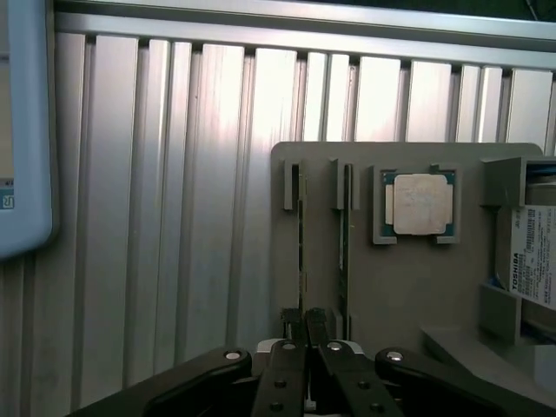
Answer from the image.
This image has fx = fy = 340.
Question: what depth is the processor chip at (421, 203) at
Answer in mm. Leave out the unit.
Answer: 244

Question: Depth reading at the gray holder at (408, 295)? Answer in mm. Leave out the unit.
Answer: 260

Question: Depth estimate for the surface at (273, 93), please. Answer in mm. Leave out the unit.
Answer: 260

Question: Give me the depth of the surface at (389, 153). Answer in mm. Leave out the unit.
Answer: 256

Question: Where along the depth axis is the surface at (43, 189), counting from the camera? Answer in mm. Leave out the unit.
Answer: 227

